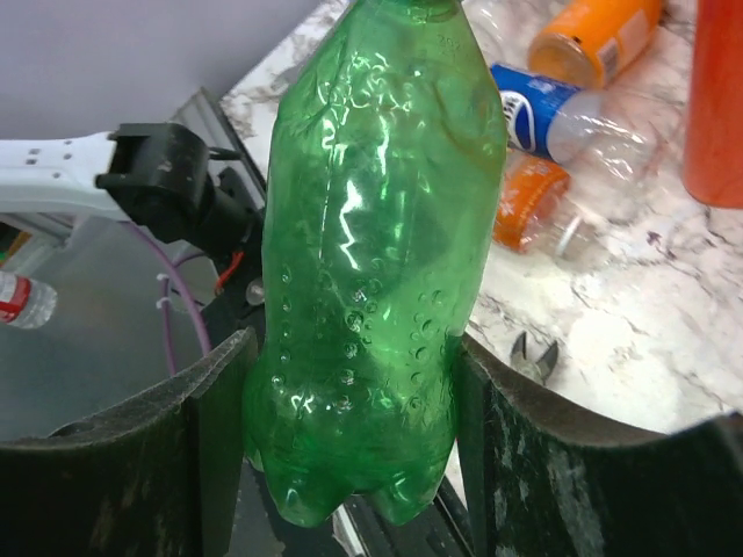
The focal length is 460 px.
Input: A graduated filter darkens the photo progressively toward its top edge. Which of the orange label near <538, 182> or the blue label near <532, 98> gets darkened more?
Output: the blue label
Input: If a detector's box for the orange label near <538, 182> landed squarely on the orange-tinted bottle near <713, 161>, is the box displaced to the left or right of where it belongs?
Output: right
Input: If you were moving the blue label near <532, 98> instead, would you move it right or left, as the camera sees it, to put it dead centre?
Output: left
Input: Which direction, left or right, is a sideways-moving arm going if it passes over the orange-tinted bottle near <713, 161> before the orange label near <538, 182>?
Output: left
